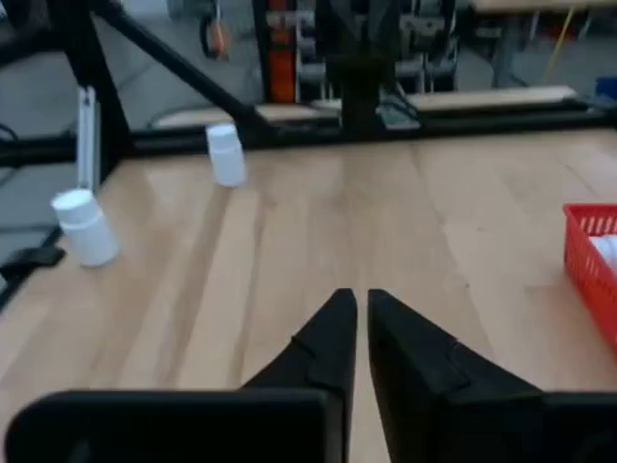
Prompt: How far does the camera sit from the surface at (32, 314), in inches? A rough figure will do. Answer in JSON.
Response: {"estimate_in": 15}

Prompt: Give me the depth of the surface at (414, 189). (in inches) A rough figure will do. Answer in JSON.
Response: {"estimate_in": 20}

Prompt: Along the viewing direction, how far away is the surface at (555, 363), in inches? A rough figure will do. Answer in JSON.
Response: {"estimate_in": 11}

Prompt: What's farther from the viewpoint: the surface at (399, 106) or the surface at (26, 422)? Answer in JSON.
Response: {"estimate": "surface at (399, 106)"}

